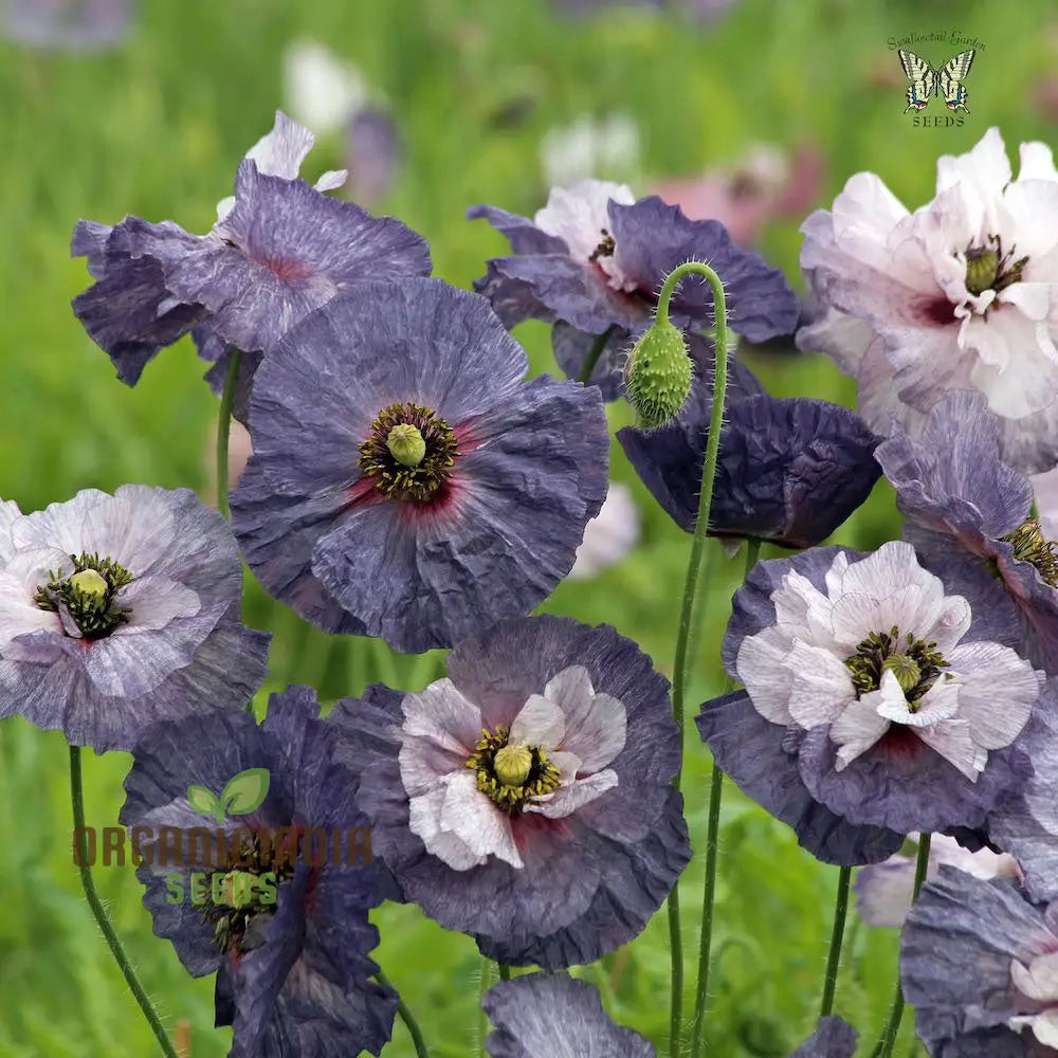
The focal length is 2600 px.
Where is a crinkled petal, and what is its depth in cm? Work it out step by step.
Pixel: (785, 784)
Endpoints: (703, 706), (874, 862)
Apparent size = sqrt((874 - 703)^2 + (862 - 706)^2) = 231 px
True size ≈ 4.5 cm
Depth = focal length * true size / apparent size = 2600 * 4.5 / 231 = 50.6 cm
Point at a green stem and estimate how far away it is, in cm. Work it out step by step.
Pixel: (225, 432)
Endpoints: (219, 510), (234, 349)
Apparent size = sqrt((234 - 219)^2 + (510 - 349)^2) = 162 px
True size ≈ 3.5 cm
Depth = focal length * true size / apparent size = 2600 * 3.5 / 162 = 56.2 cm
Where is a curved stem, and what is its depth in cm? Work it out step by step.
Pixel: (708, 473)
Endpoints: (678, 786), (708, 266)
Apparent size = sqrt((708 - 678)^2 + (786 - 266)^2) = 521 px
True size ≈ 10.3 cm
Depth = focal length * true size / apparent size = 2600 * 10.3 / 521 = 51.4 cm
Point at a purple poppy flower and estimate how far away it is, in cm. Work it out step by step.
Pixel: (413, 467)
Endpoints: (251, 416), (584, 524)
Apparent size = sqrt((584 - 251)^2 + (524 - 416)^2) = 350 px
True size ≈ 7.0 cm
Depth = focal length * true size / apparent size = 2600 * 7.0 / 350 = 52.0 cm
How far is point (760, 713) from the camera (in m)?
0.51
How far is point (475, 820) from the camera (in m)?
0.50
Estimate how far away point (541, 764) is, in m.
0.52
